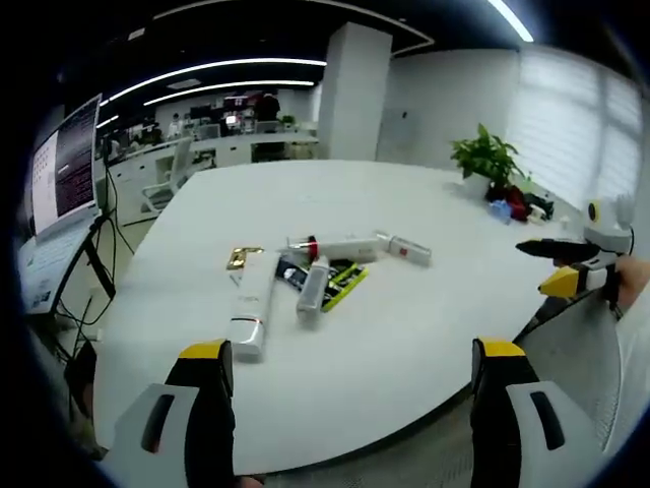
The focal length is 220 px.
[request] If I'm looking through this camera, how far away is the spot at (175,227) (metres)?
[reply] ~0.421 metres
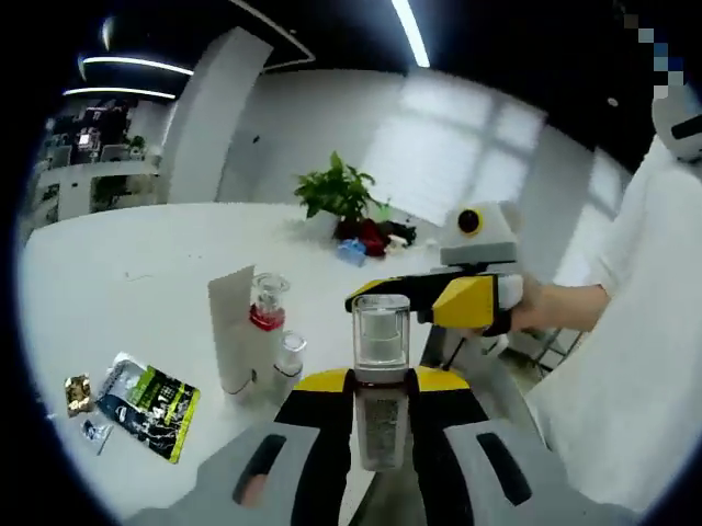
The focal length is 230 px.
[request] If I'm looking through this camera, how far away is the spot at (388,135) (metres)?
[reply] ~2.151 metres
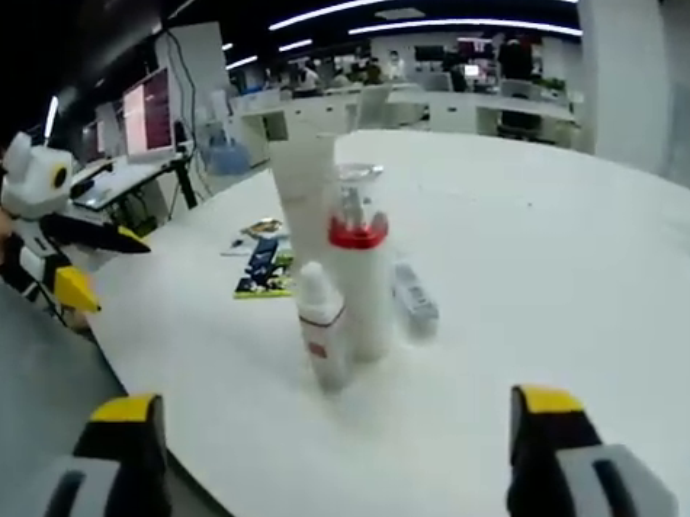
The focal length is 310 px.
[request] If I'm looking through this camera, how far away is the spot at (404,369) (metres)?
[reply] ~0.250 metres
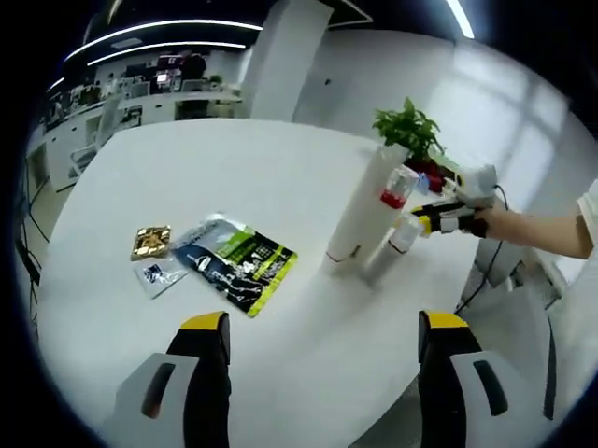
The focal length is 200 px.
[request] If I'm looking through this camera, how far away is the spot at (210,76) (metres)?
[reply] ~3.307 metres
